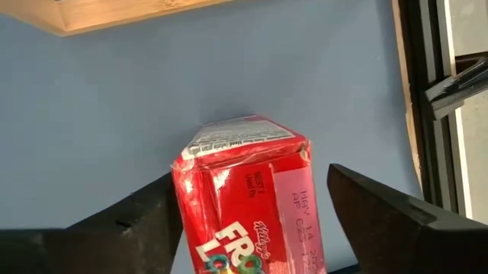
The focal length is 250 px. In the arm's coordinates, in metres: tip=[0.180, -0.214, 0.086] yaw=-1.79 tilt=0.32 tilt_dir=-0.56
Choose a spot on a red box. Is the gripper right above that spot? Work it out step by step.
Red box: pixel (241, 168)
Going straight down, the gripper lands at: (264, 179)
Error right in the image ≈ -0.014 m
Error up in the image ≈ 0.011 m
Image right, in the arm's axes = (cos(yaw), sin(yaw)) = (cos(-1.79), sin(-1.79)) = (-0.217, -0.976)
Image up, in the arm's axes = (-sin(yaw), cos(yaw)) = (0.976, -0.217)
Move = error right * image right + error up * image up = -0.014 * (-0.217, -0.976) + 0.011 * (0.976, -0.217) = (0.014, 0.011) m
Goal = tip + move = (0.180, -0.214) + (0.014, 0.011) = (0.194, -0.203) m
Distance to move = sqrt(0.014^2 + 0.011^2) = 0.018 m
Lined up (within 0.02 m)? 0.018 < 0.02, so yes
